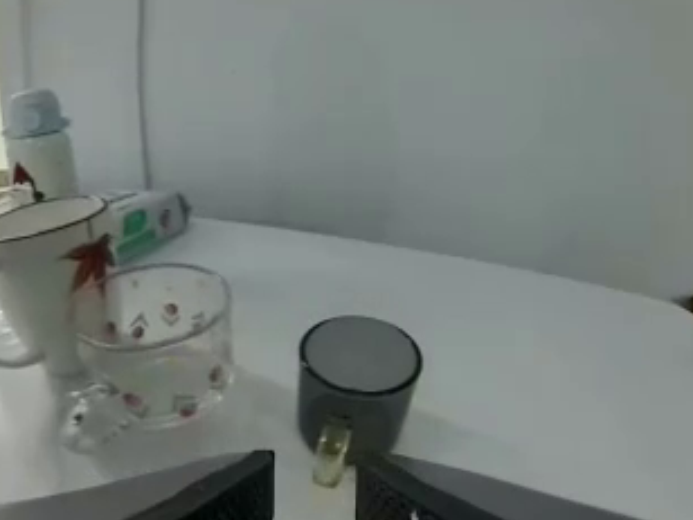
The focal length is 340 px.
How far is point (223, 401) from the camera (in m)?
0.180
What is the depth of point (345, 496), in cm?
13.4
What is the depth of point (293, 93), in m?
0.459
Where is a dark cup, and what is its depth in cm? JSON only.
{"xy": [358, 377], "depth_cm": 13.1}
